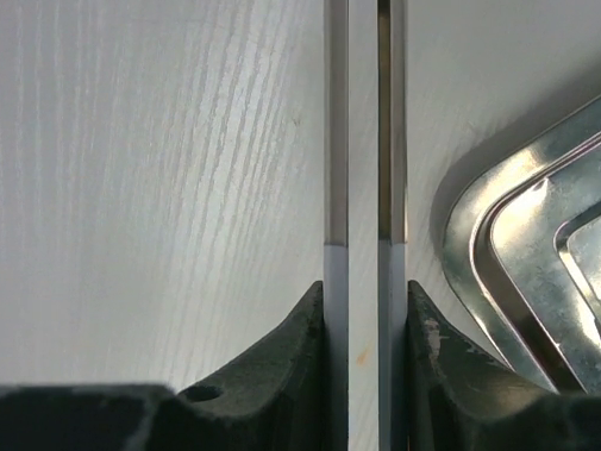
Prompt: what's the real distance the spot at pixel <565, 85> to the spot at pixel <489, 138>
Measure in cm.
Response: Taking depth into account, the spot at pixel <565, 85> and the spot at pixel <489, 138> are 3.1 centimetres apart.

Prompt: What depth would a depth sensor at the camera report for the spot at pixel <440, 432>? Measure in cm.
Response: From where the picture was taken, the spot at pixel <440, 432> is about 5.4 centimetres away.

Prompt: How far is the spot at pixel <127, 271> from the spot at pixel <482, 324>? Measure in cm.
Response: Going straight from the spot at pixel <127, 271> to the spot at pixel <482, 324> covers 13.6 centimetres.

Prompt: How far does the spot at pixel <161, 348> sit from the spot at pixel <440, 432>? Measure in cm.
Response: Measured in 3D, the distance from the spot at pixel <440, 432> to the spot at pixel <161, 348> is 18.1 centimetres.

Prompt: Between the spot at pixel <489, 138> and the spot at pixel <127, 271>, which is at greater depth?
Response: Comparing the spot at pixel <127, 271> and the spot at pixel <489, 138>, the more distant object is the spot at pixel <127, 271>.

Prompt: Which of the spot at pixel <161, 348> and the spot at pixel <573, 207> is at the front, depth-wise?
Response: Of the spot at pixel <161, 348> and the spot at pixel <573, 207>, the camera is closer to the spot at pixel <573, 207>.

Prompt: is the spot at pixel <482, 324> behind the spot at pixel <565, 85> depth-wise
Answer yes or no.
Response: yes

